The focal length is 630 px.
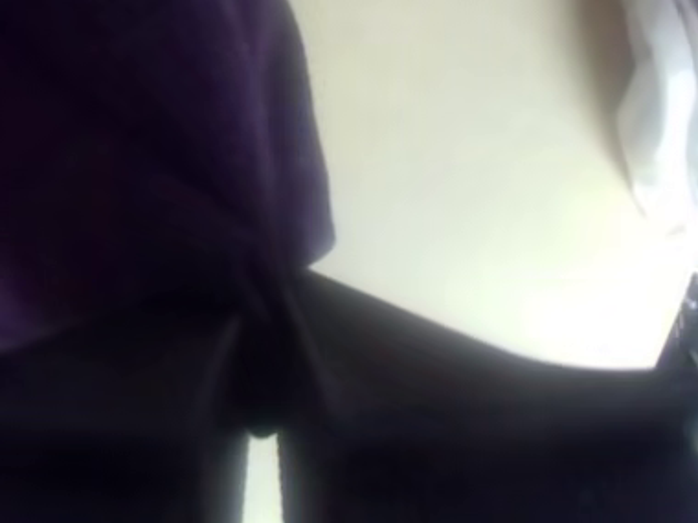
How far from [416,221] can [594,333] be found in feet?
0.455

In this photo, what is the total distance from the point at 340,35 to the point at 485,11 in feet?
0.252

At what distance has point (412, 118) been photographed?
27.5 centimetres

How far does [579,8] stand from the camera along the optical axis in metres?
0.299

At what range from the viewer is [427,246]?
29.0 cm

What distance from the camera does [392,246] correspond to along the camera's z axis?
0.284m

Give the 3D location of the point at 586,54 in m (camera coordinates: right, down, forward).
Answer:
(0.129, -0.103, 0.305)

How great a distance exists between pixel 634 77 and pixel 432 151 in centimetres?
12.6

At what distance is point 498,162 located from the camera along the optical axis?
29.6 centimetres

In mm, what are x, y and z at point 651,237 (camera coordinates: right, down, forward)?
(180, -6, 346)

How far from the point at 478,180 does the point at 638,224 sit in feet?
0.390

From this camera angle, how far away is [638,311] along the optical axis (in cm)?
35.4

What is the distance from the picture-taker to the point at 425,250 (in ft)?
0.952

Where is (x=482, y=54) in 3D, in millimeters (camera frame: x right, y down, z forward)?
(65, -95, 282)

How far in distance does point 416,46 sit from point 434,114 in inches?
1.25

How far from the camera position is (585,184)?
1.048 feet

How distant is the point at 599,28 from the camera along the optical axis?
306 millimetres

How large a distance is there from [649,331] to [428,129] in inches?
8.00
